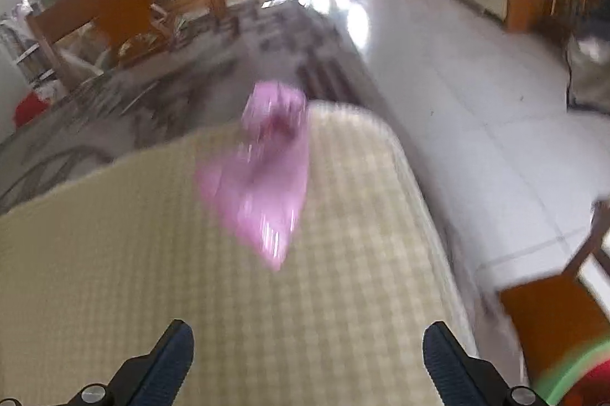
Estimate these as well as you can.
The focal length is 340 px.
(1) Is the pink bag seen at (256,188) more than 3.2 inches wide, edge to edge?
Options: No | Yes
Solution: No
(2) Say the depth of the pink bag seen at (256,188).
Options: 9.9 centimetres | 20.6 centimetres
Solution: 20.6 centimetres
